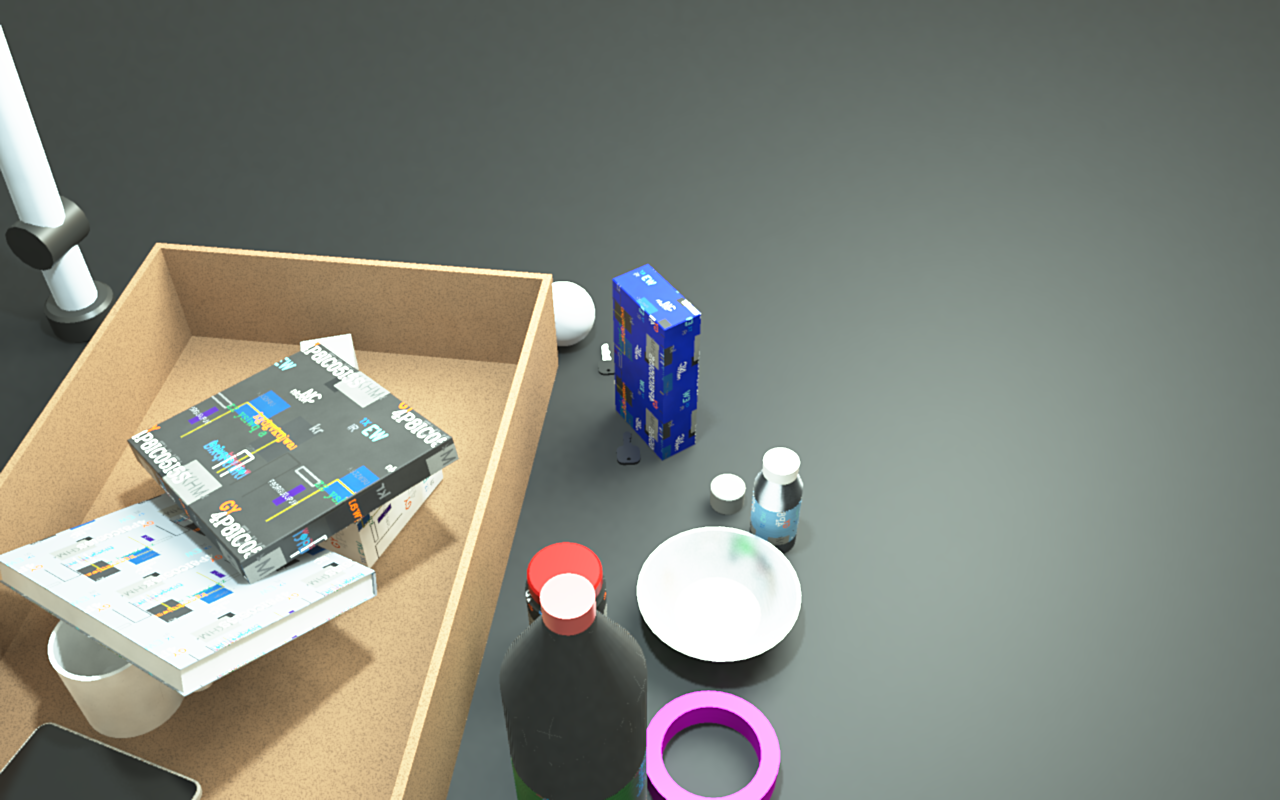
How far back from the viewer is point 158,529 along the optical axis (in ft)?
3.230

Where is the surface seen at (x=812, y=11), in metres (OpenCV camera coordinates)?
(0.257, -0.579, 1.783)

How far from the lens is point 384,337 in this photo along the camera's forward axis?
1234mm

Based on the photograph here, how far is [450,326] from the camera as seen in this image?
47.69 inches

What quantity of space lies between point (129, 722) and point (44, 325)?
21.58 inches

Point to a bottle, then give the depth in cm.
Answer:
(777, 500), 101.4 cm

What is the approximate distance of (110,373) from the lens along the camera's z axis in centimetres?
111.5

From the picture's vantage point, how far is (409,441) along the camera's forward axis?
3.217 ft

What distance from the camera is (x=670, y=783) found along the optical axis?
2.906 ft

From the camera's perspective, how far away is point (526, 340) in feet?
3.572

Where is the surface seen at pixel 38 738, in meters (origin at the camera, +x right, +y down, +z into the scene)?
(-0.466, 0.262, 0.927)

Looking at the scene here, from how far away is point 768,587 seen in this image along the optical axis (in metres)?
1.025

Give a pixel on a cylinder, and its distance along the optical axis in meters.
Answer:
(727, 494), 1.087 meters

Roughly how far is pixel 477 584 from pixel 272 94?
0.951 meters

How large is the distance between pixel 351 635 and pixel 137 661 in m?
0.199

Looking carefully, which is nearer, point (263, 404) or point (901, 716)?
point (901, 716)

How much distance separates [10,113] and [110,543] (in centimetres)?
42.1

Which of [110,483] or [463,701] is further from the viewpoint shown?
[110,483]

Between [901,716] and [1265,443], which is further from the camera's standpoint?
[1265,443]
